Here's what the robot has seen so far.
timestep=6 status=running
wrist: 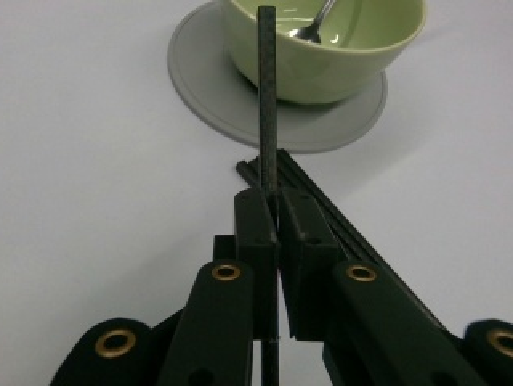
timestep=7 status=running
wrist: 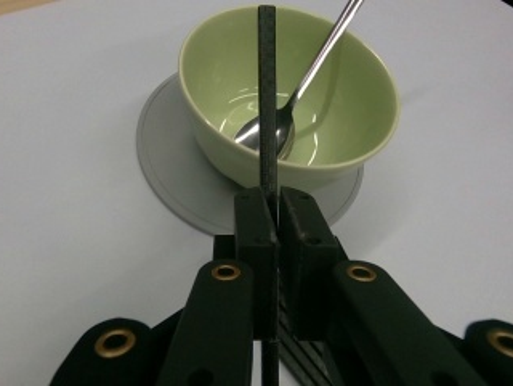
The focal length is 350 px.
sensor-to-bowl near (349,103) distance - 23.0 cm
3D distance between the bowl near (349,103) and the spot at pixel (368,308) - 19.0 cm
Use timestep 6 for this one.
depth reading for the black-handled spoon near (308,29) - 22.3 cm
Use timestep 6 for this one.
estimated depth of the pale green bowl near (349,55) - 16.8 cm
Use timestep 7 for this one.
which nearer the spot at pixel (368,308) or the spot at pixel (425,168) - the spot at pixel (368,308)
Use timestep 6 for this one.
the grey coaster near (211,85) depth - 22.8 cm
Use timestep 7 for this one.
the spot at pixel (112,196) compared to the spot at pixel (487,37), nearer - the spot at pixel (112,196)
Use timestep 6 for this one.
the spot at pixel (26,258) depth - 15.9 cm
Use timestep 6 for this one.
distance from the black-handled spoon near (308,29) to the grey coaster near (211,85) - 7.2 cm
